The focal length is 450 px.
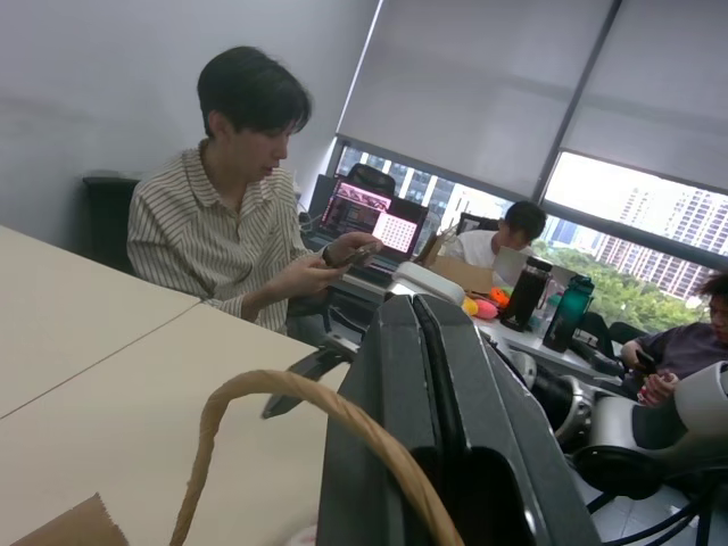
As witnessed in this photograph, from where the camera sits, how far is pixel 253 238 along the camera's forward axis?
1.033 meters

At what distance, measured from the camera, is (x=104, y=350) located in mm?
509

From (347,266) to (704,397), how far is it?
2.083ft

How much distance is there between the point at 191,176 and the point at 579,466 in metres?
0.852

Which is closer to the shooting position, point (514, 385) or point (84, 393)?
point (514, 385)

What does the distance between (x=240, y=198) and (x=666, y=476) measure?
873mm

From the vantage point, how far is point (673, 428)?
1.064ft

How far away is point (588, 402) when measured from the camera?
369mm

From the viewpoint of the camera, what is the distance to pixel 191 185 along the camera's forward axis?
3.020ft

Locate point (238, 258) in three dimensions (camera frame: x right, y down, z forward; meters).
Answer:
(-0.278, -0.040, 1.011)

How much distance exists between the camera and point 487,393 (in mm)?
67

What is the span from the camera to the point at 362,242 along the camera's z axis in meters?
0.843

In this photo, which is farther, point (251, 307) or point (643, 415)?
point (251, 307)

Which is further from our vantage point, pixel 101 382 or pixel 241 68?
pixel 241 68

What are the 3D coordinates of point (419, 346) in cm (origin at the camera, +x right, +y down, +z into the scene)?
(0.9, 1.2, 7.4)

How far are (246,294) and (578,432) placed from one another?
2.341ft

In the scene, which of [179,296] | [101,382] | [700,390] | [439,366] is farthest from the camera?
[179,296]

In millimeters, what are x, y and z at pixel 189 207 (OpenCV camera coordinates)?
(-355, -143, 921)

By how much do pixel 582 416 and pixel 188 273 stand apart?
0.829 metres

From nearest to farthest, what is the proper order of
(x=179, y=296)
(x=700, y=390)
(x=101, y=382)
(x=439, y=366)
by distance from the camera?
(x=439, y=366), (x=700, y=390), (x=101, y=382), (x=179, y=296)

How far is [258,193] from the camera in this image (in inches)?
39.54

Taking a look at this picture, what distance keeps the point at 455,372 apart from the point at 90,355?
53.1 cm

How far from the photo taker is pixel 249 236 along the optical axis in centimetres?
102.3
